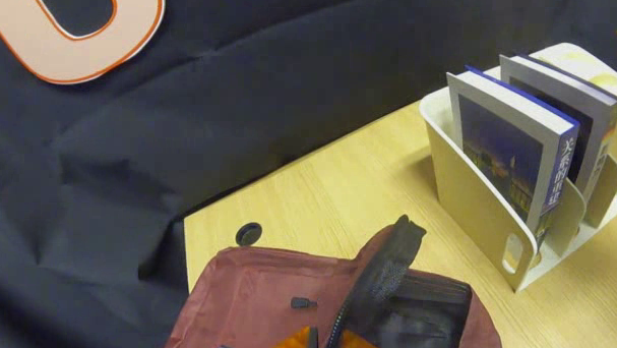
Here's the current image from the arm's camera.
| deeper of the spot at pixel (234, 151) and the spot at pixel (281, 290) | The spot at pixel (234, 151). |
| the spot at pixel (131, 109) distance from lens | 45 cm. |
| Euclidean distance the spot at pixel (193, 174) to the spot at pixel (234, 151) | 9 cm. |
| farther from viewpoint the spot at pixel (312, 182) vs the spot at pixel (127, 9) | The spot at pixel (312, 182). |
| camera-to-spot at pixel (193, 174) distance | 59 cm. |
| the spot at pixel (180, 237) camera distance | 66 cm. |
